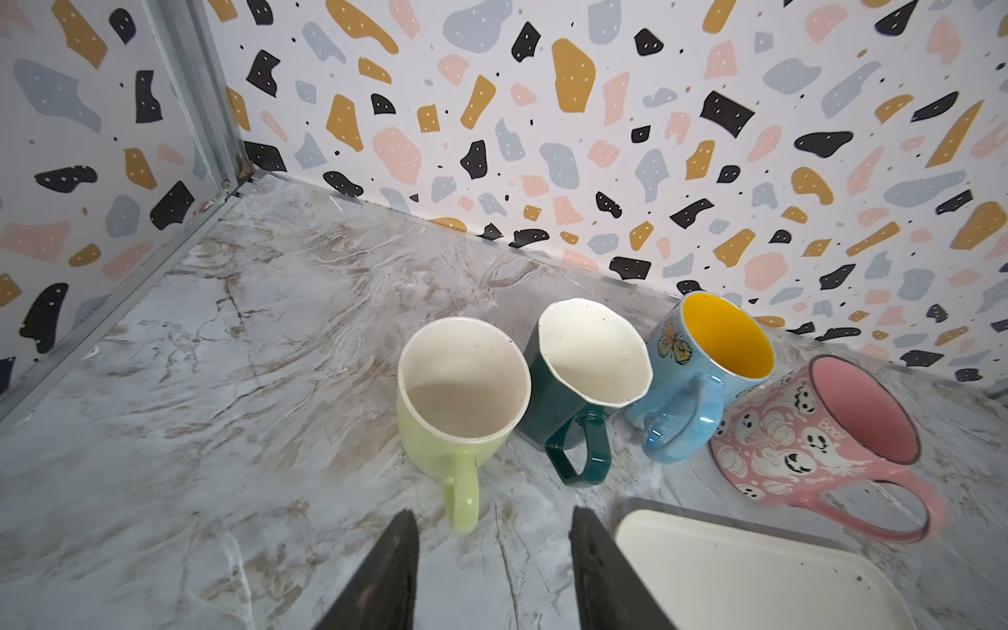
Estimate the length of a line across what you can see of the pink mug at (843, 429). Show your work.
True size ≈ 12.0 cm
Opposite edges: (817, 512), (862, 370)
Size in pixels = √((862 − 817)² + (512 − 370)²) = 149 px
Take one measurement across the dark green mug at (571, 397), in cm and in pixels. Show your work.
True size ≈ 11.5 cm
Opposite edges: (545, 452), (613, 312)
Size in pixels = √((613 − 545)² + (452 − 312)²) = 156 px
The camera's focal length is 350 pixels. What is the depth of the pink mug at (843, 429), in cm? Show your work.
Distance = focal length × true size / size in pixels = 350 × 12.0 / 149 = 28.2 cm
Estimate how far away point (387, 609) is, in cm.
6.8
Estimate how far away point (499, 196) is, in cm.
44.4
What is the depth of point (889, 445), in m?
0.27
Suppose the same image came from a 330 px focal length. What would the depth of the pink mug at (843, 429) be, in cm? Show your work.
Distance = focal length × true size / size in pixels = 330 × 12.0 / 149 = 26.6 cm
